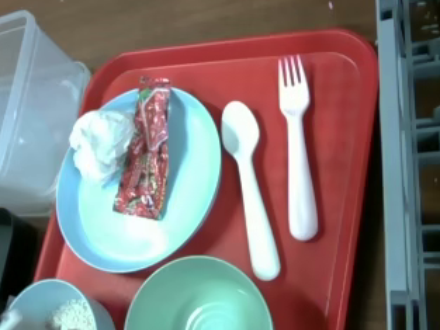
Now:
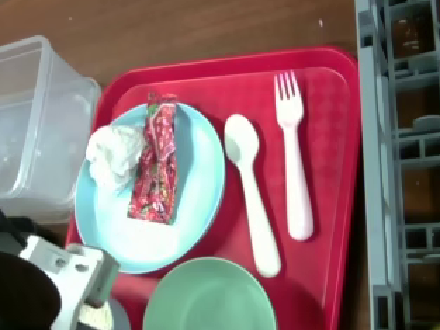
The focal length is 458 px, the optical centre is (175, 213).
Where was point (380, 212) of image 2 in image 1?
[400, 210]
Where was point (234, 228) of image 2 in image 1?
[229, 224]
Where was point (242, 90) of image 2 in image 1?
[242, 76]
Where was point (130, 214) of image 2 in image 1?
[116, 207]
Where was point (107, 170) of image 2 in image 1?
[92, 159]
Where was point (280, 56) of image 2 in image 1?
[286, 40]
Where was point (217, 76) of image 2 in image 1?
[215, 61]
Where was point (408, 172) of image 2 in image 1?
[425, 167]
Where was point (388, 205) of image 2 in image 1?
[408, 203]
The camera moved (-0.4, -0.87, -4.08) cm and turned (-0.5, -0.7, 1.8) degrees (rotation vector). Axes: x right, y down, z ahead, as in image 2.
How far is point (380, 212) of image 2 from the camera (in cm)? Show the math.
Match in image 1: (400, 210)
Lens distortion: small
Without the rotation = (400, 210) rotated by (0.5, 0.7, -1.8) degrees = (407, 199)
Disparity in x = 407 - 380 = 27 px
Pixels from centre = 407 - 175 = 232 px
Depth = (focal length * move right - pixels from centre * move ahead) / disparity = (458 * (-0.4) - 232 * (-4.08)) / 27 = (-183.2 - (-946.56)) / 27 = 763.36 / 27 = 28.3 cm
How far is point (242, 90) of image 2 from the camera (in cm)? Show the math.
Match in image 1: (242, 76)
Lens distortion: small
Without the rotation = (242, 76) rotated by (0.5, 0.7, -1.8) degrees = (243, 69)
Disparity in y = 69 - 90 = -21 px
Pixels from centre = 69 - 213 = -144 px
Depth = (focal length * move down - pixels from centre * move ahead) / disparity = (458 * (-0.87) - (-144) * (-4.08)) / (-21) = (-398.46 - 587.52) / (-21) = -985.98 / (-21) = 47.0 cm
